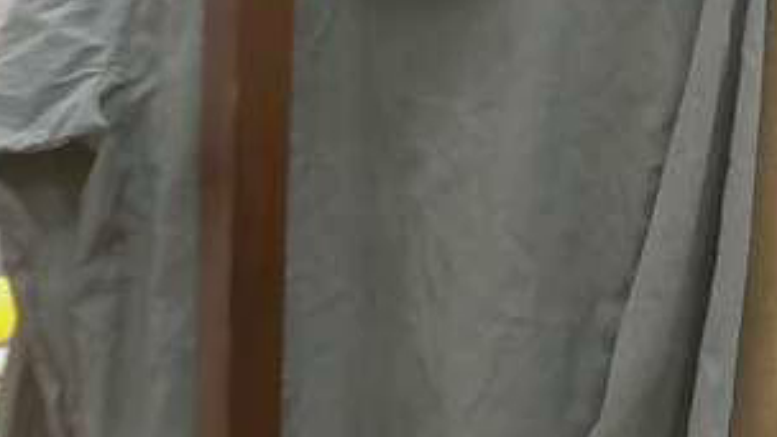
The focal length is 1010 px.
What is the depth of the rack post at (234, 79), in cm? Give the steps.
True size ≈ 4.5 cm
Edges: (203, 79), (287, 81)
Size in pixels = √((287 − 203)² + (81 − 79)²) = 84 px
Distance from the camera = focal length × true size ÷ size in pixels = 1010 × 4.5 ÷ 84 = 54.1 cm
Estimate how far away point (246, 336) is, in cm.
56.0
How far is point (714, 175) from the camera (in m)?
0.471
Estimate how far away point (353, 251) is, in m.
0.560
